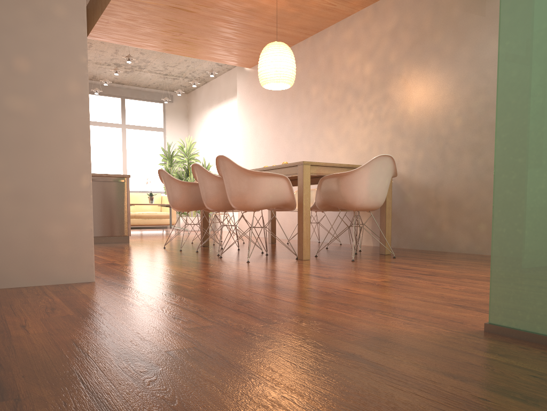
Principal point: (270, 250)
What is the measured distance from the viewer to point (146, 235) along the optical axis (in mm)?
8353

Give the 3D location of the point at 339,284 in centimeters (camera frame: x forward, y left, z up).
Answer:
(258, -38, -18)

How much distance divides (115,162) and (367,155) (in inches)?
288

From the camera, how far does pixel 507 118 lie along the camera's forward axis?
1.46 meters

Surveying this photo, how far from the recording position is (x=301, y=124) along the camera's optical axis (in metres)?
6.72

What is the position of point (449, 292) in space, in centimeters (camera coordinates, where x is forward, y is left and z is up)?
(230, -87, -20)

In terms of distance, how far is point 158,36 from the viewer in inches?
253

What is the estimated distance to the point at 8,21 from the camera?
239 centimetres

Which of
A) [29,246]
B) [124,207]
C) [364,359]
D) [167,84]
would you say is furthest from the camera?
[167,84]

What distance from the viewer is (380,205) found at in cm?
402

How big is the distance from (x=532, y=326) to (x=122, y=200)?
18.2ft

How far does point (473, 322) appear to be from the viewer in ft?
5.48

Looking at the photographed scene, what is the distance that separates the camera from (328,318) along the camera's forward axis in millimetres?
1741

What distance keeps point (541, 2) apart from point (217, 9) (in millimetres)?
4948

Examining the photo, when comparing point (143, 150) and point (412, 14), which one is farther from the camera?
point (143, 150)

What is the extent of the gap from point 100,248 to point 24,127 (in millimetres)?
3037

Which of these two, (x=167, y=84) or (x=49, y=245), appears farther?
(x=167, y=84)

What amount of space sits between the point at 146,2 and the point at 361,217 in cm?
353

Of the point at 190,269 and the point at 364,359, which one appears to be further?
the point at 190,269

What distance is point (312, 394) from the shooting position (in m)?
1.01

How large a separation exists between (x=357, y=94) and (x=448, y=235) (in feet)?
7.01

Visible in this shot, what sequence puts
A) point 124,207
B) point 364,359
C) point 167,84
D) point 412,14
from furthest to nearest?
point 167,84, point 124,207, point 412,14, point 364,359

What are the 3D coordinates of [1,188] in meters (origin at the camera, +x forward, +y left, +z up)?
(2.43, 1.38, 0.32)
